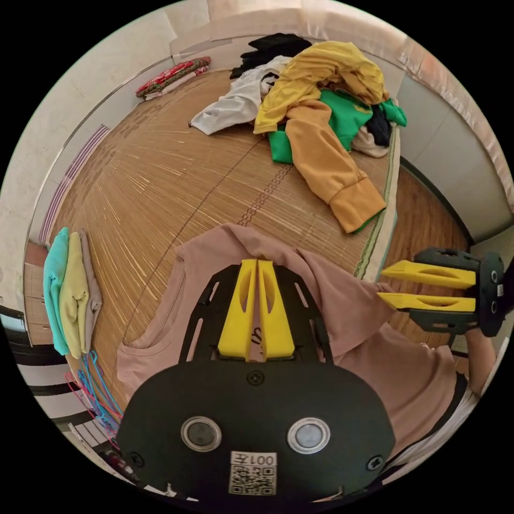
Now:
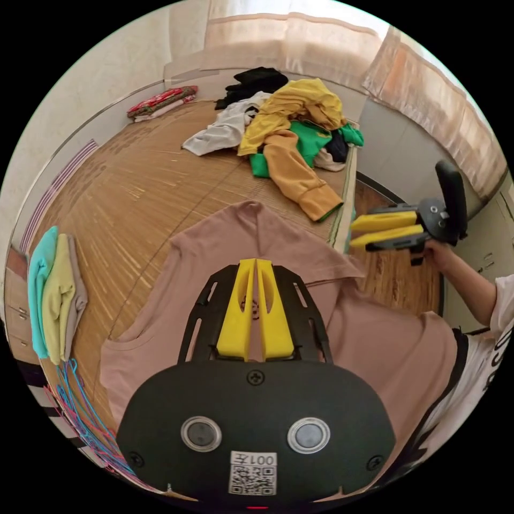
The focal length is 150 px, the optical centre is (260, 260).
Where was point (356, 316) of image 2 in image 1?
[370, 356]
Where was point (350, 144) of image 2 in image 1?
[392, 124]
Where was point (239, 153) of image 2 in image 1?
[255, 131]
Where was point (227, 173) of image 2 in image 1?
[240, 157]
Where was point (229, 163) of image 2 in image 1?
[244, 143]
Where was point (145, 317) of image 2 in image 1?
[155, 329]
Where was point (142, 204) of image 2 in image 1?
[146, 199]
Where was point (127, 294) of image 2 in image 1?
[136, 302]
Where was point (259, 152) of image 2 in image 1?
[281, 129]
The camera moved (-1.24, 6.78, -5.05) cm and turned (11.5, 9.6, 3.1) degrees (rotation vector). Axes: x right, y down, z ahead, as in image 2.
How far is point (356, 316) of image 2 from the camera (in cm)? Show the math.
Same point in image 1: (370, 356)
Lens distortion: too large to triangulate
Depth by eye ≈ 19.2 cm
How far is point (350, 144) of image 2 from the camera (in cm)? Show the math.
Same point in image 1: (392, 124)
Lens distortion: too large to triangulate
Depth by eye ≈ 42.9 cm
